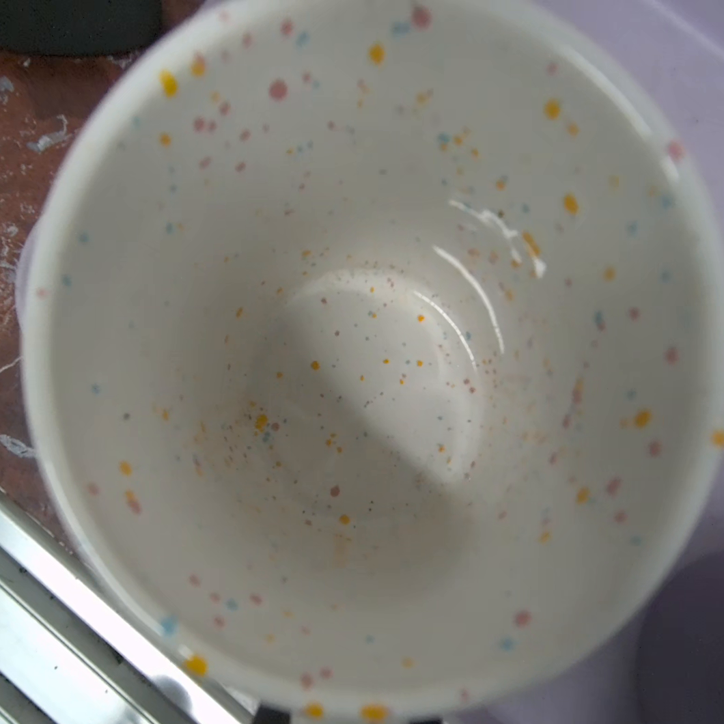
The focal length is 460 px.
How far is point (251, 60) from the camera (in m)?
0.064
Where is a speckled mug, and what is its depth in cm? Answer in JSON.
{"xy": [381, 326], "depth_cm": 14.2}
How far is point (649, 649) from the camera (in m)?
0.138
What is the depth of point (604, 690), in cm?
14.4
